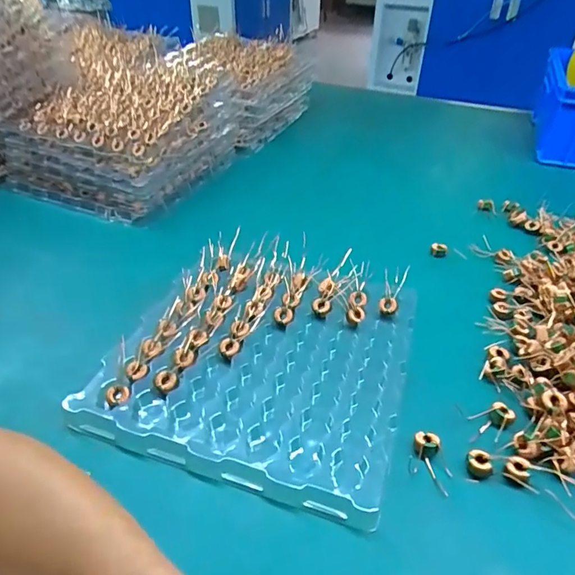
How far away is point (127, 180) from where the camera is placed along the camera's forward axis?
659 mm

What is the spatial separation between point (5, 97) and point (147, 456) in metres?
0.694

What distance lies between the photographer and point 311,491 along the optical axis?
35.4cm

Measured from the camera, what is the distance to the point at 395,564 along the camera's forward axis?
0.327 m

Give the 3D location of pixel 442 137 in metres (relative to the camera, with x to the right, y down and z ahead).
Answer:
(0.454, -0.441, 1.317)

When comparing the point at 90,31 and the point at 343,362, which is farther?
the point at 90,31

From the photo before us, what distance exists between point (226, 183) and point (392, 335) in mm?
520

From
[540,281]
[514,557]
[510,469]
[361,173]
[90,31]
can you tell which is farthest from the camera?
[361,173]

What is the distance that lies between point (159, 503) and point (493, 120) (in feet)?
4.240

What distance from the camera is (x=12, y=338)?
508 mm

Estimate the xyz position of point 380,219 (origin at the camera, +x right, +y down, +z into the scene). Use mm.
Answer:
(297, -216, 1432)

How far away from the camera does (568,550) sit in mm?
335

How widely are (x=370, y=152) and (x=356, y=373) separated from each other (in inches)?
38.43

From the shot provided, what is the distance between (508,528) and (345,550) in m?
0.127

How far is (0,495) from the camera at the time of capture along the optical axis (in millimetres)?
275

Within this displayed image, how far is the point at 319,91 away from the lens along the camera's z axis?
3.408ft

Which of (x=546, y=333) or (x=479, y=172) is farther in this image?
(x=479, y=172)

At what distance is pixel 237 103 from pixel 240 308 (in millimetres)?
506

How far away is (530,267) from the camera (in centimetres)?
57.5

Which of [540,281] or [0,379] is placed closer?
[0,379]

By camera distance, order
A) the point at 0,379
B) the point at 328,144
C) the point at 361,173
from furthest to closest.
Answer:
the point at 361,173 > the point at 328,144 > the point at 0,379

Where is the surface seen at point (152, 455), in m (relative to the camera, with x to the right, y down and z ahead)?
(-0.116, 0.144, 0.386)

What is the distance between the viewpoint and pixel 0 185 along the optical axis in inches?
29.57
